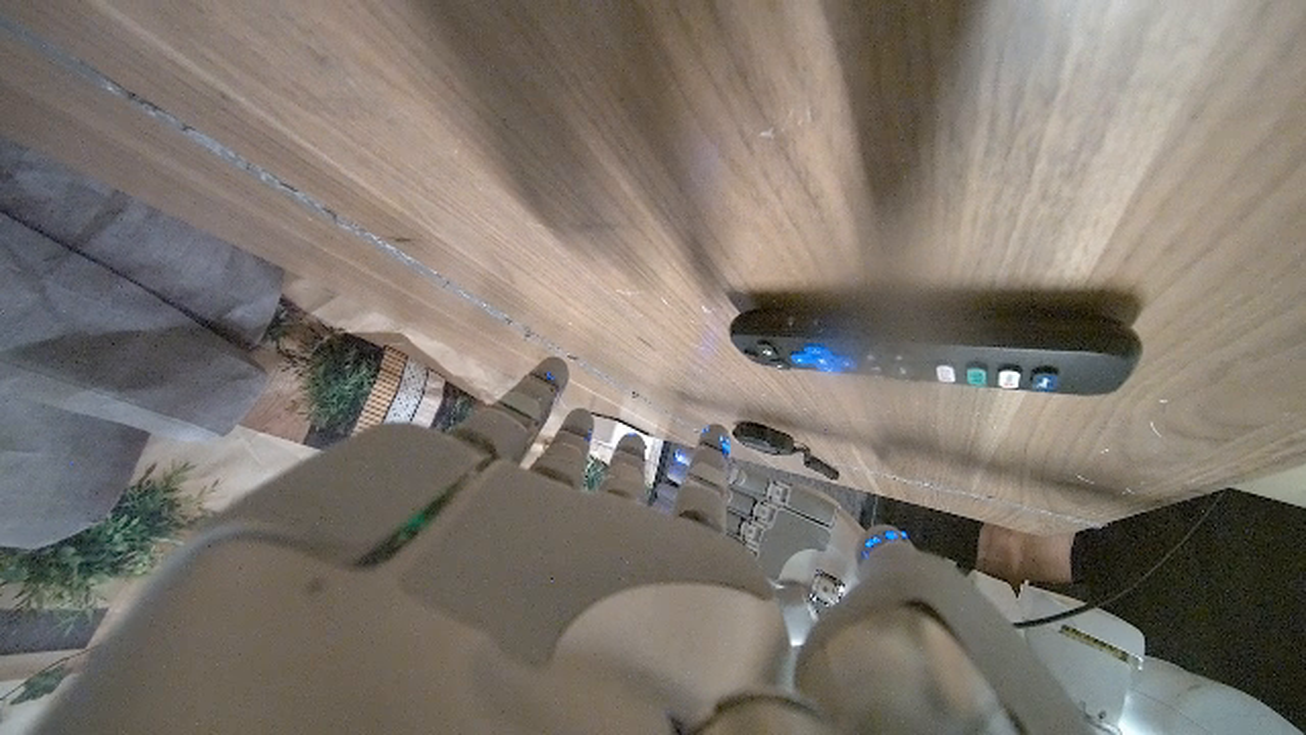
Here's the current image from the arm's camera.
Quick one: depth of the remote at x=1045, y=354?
roughly 14.4 centimeters
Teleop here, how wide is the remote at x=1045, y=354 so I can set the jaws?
roughly 2.4 centimeters
